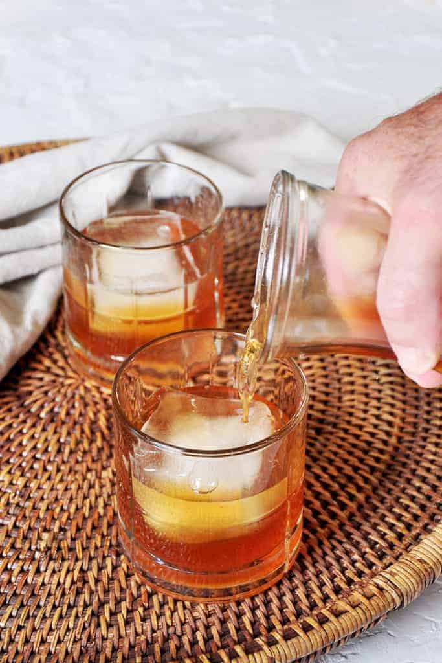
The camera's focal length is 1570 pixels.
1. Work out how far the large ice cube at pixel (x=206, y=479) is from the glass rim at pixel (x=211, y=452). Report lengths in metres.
0.017 m
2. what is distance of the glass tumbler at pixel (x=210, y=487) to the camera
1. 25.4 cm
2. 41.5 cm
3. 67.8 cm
3.
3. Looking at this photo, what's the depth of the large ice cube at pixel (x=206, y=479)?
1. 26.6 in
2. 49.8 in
1.
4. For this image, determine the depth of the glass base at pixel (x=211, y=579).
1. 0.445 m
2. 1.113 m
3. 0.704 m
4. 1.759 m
3.
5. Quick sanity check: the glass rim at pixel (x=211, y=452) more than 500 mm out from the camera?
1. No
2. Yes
2.
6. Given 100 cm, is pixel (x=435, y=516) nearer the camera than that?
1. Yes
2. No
1.
